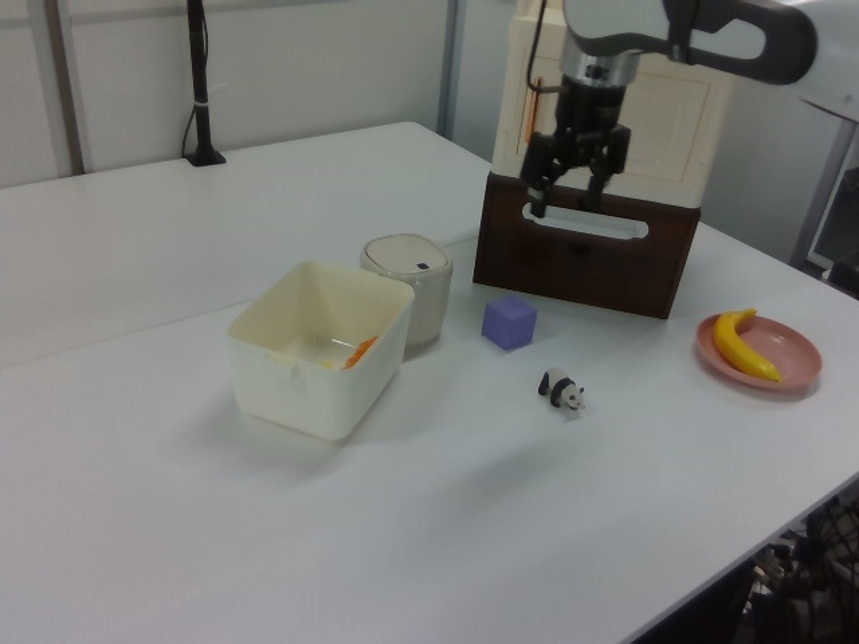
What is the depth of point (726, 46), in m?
0.672
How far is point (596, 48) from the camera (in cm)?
77.5
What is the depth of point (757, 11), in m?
0.649
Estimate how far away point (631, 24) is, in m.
0.731
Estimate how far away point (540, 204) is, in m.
0.989
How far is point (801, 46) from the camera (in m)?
0.634
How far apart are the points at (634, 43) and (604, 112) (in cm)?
18.6
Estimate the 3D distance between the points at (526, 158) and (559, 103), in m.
0.072
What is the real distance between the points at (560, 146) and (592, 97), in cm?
6.8
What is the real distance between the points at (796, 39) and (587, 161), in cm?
36.6
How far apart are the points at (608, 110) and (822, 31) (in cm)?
31.2
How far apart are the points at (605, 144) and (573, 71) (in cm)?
11.6
